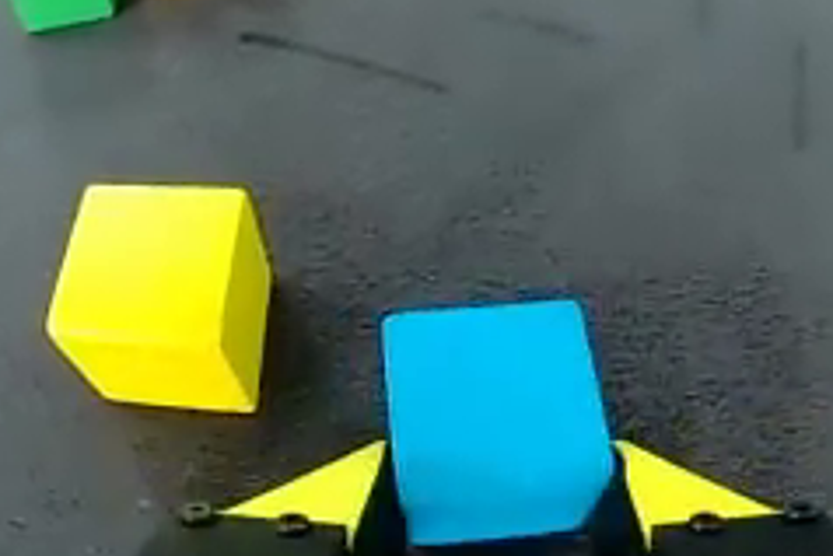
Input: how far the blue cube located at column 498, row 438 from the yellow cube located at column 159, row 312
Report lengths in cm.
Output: 5.6 cm
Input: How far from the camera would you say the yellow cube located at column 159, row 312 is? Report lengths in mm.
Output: 103 mm
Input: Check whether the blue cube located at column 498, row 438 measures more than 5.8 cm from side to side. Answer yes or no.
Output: no
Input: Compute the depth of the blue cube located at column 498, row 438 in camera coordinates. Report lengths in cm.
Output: 9.1 cm
